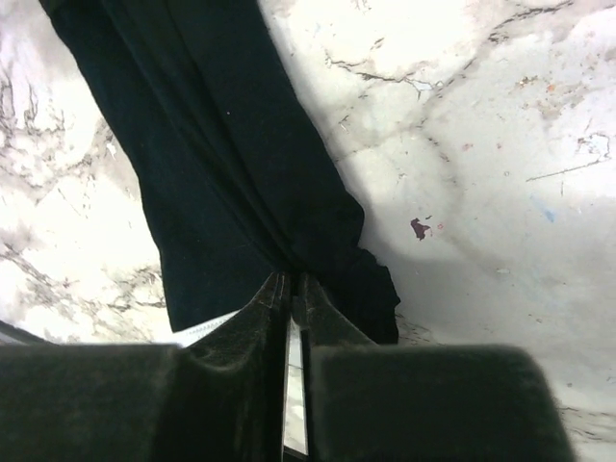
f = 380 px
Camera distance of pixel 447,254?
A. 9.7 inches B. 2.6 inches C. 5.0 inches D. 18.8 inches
C.
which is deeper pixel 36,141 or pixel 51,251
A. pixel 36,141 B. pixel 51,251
B.
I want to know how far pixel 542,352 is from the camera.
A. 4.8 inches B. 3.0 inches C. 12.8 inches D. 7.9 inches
A.
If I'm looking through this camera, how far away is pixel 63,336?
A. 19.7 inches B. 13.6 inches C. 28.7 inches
B.
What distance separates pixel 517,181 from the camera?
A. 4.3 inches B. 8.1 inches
A.
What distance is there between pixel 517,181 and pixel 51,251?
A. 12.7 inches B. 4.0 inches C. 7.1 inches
A.
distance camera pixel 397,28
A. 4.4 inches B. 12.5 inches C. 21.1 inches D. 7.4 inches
A.
